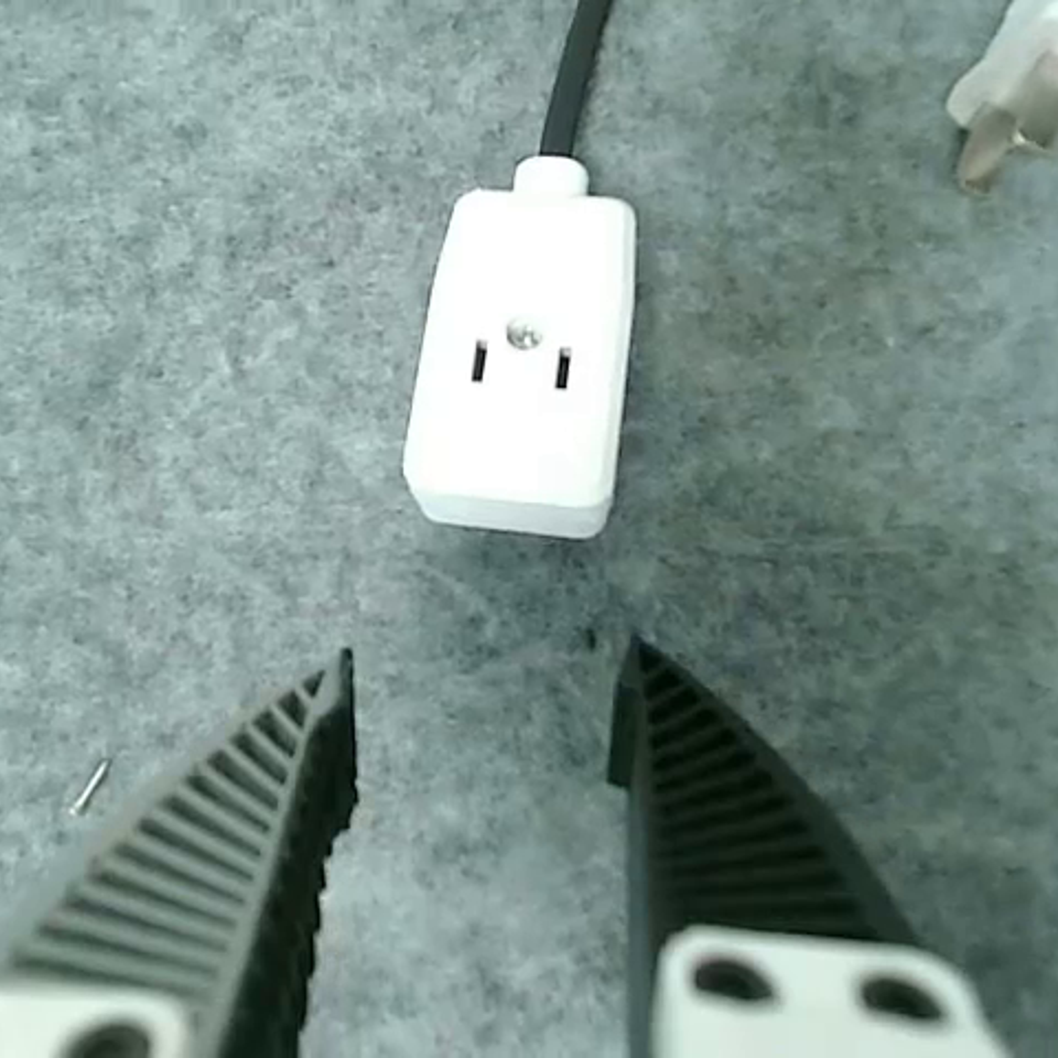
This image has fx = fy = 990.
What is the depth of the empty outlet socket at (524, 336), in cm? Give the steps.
True size ≈ 5.8 cm
Endpoints: (502, 531), (545, 154)
Size in the image = √((545 - 502)² + (531 - 154)²) = 379 px
Distance from the camera = focal length · true size / size in the image = 990 · 5.8 / 379 = 15.2 cm
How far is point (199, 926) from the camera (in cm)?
8.3
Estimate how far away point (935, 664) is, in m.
0.148
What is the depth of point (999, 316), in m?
0.153
